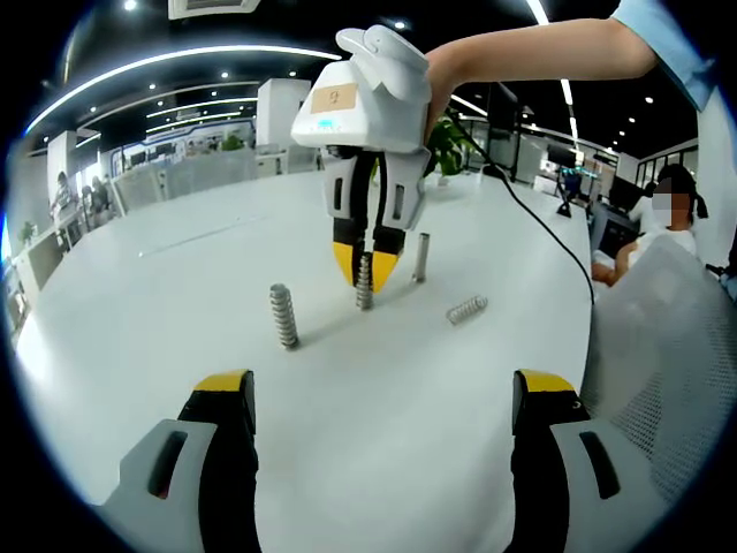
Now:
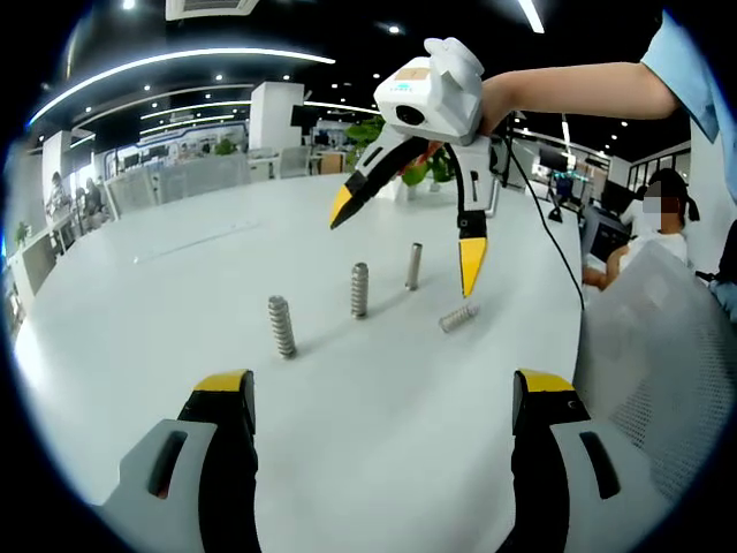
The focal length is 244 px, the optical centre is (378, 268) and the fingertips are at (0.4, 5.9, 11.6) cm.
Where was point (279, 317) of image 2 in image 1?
[281, 306]
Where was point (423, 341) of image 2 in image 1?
[427, 334]
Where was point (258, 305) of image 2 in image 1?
[261, 297]
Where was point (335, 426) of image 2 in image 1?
[337, 420]
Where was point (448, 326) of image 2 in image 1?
[456, 318]
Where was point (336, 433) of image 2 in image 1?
[338, 427]
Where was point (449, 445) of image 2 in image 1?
[453, 443]
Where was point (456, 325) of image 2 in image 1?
[465, 317]
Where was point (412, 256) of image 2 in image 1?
[420, 246]
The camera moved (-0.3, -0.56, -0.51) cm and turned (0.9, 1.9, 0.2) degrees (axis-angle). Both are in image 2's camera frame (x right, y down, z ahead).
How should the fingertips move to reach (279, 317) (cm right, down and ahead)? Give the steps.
In image 1: (281, 306)
Lens distortion: small
Without the rotation = (281, 306) rotated by (-0.9, -1.9, -0.2) degrees = (271, 311)
Shift in x = 271 - 279 = -8 px, too small to triangulate
Depth ≈ 16.7 cm
Right of the camera ≈ -7.3 cm
Down from the camera ≈ 3.6 cm
Offset = (right, down, depth) - fingertips = (-7.3, 3.6, 16.7) - (0.4, 5.9, 11.6) = (-7.7, -2.3, 5.1) cm
Would the fingertips close on that exact spot? no
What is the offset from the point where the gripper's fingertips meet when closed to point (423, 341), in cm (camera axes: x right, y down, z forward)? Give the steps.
In image 1: (427, 334)
Lens distortion: small
Without the rotation = (427, 334) rotated by (-0.9, -1.9, -0.2) degrees = (419, 338)
Shift in x = 419 - 423 = -4 px, too small to triangulate
Depth ≈ 22.1 cm
Right of the camera ≈ 4.2 cm
Down from the camera ≈ 6.9 cm
Offset = (right, down, depth) - fingertips = (4.2, 6.9, 22.1) - (0.4, 5.9, 11.6) = (3.8, 1.0, 10.5) cm
Would the fingertips close on that exact spot? no
